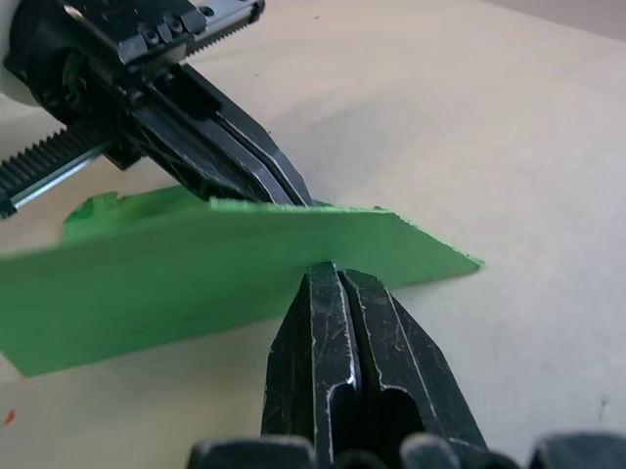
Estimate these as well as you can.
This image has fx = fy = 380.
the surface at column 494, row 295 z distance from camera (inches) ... 4
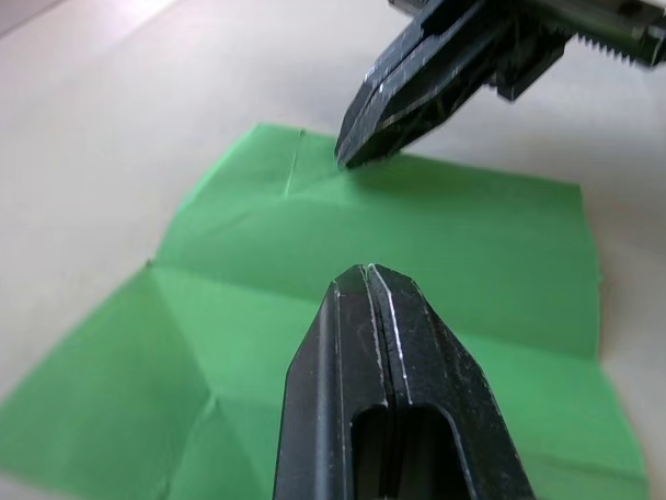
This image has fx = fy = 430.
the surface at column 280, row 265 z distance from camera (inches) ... 5
